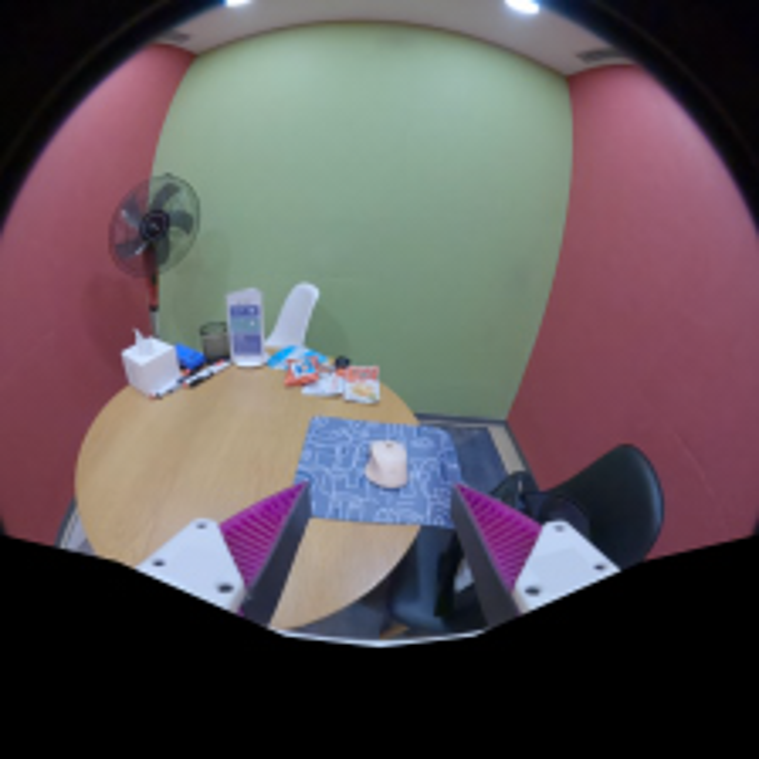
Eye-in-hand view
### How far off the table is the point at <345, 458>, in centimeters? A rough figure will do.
Its height is 0 centimetres.

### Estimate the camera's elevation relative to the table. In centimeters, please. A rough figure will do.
It's 39 centimetres up.

